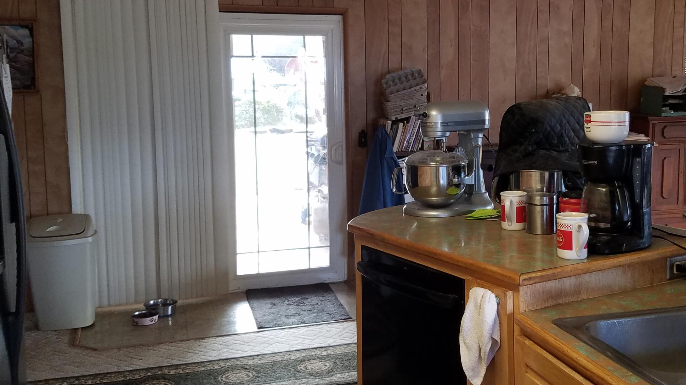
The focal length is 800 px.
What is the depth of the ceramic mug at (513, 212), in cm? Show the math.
Opposite edges: (513, 190), (513, 230)
True span ≈ 13.3 cm
Span in the image = 230 - 190 = 40 px
Distance = focal length * true span / span in the image = 800 * 13.3 / 40 = 266.0 cm
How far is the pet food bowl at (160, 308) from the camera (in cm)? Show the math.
Opposite edges: (143, 304), (177, 303)
True span ≈ 22.6 cm
Span in the image = sqrt((177 - 143)^2 + (304 - 303)^2) = 34 px
Distance = focal length * true span / span in the image = 800 * 22.6 / 34 = 531.8 cm
